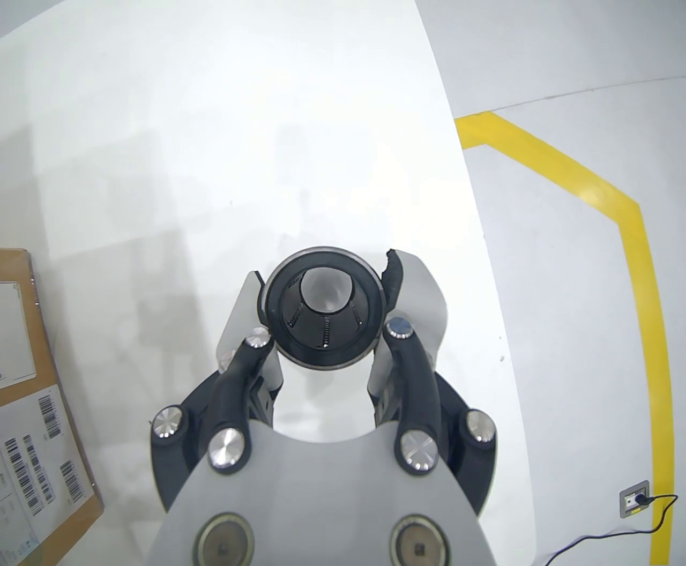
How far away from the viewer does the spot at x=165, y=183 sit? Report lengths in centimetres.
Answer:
Roughly 18.5 cm.
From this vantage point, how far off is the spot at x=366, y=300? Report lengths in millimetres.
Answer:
About 105 mm from the camera.
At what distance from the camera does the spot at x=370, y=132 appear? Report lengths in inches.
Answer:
I'd estimate 7.0 in.
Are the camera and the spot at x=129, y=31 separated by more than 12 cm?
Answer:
Yes.
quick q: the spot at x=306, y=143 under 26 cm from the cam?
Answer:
Yes.
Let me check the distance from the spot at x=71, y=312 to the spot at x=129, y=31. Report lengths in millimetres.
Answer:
That's roughly 229 mm.
